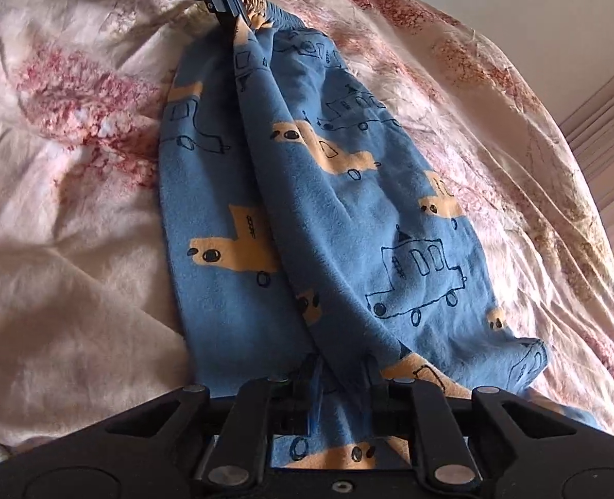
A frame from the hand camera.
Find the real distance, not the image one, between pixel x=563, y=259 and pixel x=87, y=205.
480 mm.
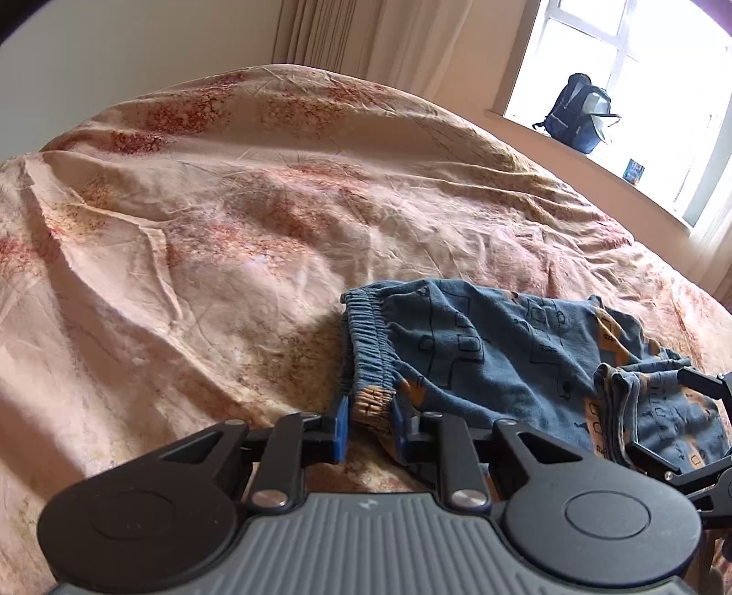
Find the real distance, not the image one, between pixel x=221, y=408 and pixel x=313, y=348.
67 mm.
